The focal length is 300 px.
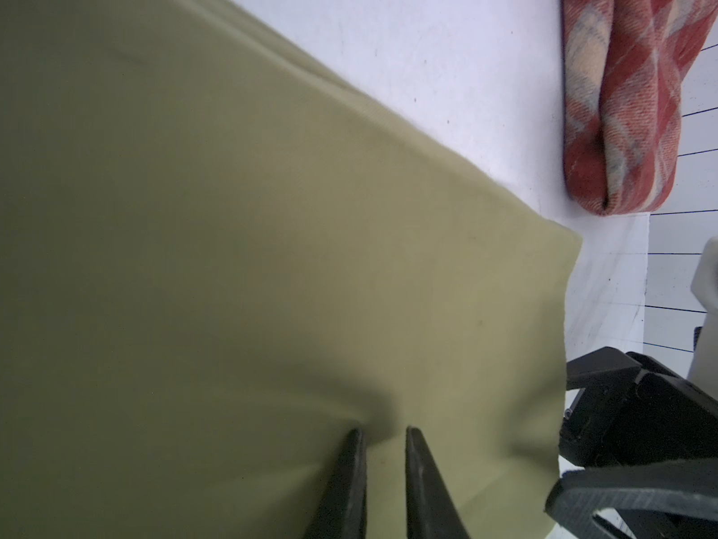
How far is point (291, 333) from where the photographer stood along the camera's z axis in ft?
0.252

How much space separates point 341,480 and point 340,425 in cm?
1.6

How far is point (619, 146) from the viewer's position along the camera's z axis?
0.182 metres

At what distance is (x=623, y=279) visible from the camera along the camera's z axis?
33.8cm

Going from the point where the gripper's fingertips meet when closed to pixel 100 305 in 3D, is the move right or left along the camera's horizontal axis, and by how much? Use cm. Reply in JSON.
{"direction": "left", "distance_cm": 5.2}

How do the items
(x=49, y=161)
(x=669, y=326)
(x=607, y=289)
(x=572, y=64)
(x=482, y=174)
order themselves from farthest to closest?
1. (x=669, y=326)
2. (x=607, y=289)
3. (x=572, y=64)
4. (x=482, y=174)
5. (x=49, y=161)

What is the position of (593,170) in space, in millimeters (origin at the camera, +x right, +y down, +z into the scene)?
(157, -62, 195)

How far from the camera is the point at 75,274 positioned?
5.6cm

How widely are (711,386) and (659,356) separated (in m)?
0.489

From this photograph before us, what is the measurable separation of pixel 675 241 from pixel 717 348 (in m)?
0.472

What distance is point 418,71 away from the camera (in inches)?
4.28

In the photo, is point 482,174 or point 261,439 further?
point 482,174

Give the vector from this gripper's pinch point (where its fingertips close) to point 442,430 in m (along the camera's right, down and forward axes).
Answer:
(0.028, 0.008, 0.022)

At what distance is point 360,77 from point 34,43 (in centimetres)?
7.0

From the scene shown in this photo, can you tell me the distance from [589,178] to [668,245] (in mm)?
429

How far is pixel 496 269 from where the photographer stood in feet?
0.423

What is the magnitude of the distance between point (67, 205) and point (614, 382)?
21.9cm

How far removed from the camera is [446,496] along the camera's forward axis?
67mm

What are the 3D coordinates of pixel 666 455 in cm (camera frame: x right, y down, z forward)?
(14.7, 8.3, 13.6)

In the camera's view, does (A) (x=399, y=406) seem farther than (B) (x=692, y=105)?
No

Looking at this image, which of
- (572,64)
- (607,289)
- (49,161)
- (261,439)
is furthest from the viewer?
(607,289)

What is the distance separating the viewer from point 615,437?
0.160 m

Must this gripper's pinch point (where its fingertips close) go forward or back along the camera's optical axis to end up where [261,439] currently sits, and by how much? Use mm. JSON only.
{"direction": "back", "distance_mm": 20}

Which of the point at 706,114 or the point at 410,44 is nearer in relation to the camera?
the point at 410,44

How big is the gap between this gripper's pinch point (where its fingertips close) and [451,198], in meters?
0.082

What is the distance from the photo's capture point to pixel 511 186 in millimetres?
157

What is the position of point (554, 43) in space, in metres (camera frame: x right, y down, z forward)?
(0.123, -0.133, 0.184)
